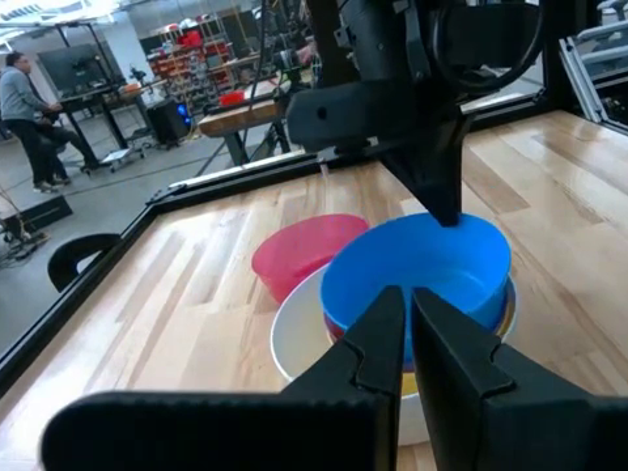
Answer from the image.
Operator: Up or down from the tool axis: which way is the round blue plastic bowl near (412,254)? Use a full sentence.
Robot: In the tool frame, pointing straight at the round blue plastic bowl near (412,254) requires the gripper to move down.
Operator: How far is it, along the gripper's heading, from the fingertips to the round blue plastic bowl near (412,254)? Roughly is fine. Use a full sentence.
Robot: The forward offset of the round blue plastic bowl near (412,254) from the gripper's fingertips along the gripper's axis is 18 cm.
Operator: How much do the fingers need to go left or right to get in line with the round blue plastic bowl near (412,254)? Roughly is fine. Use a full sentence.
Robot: The side-to-side move that centers the gripper on the round blue plastic bowl near (412,254) is 2 cm to the right.
